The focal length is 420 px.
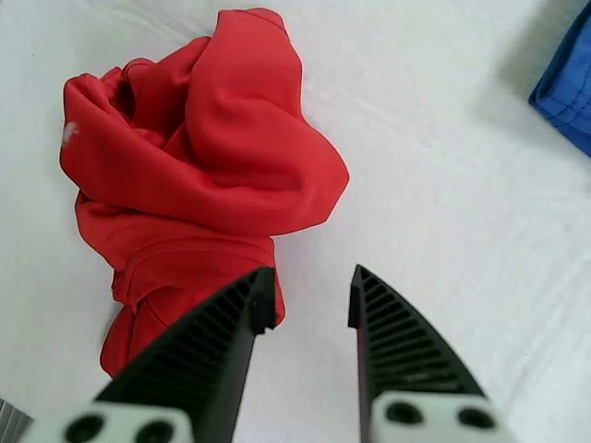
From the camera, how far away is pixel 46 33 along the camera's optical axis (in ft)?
0.88

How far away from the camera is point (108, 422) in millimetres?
72

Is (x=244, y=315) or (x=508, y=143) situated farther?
(x=508, y=143)

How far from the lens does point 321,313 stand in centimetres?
25.4

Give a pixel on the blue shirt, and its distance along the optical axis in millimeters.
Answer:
(568, 82), 210 millimeters

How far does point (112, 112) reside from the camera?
21.0cm

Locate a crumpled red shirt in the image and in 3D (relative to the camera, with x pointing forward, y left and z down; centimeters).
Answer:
[203, 156], at (20.2, 4.4, -3.2)

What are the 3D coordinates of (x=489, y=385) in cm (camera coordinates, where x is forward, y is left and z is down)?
(24.0, -11.1, 9.3)

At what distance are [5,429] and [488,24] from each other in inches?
16.41

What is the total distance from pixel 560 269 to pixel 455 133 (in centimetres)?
9.4

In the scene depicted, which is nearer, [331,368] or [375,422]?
[375,422]

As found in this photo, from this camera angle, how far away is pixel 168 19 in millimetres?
255

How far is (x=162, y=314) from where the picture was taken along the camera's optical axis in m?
0.22

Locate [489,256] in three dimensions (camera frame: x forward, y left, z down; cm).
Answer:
(23.4, -10.9, 1.8)

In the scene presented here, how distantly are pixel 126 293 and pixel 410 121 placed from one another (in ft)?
0.62

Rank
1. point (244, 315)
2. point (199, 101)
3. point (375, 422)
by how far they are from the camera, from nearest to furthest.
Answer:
point (375, 422)
point (244, 315)
point (199, 101)

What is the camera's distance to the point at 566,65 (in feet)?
0.69

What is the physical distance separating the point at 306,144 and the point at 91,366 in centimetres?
21.4

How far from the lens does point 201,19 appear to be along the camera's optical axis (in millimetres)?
251
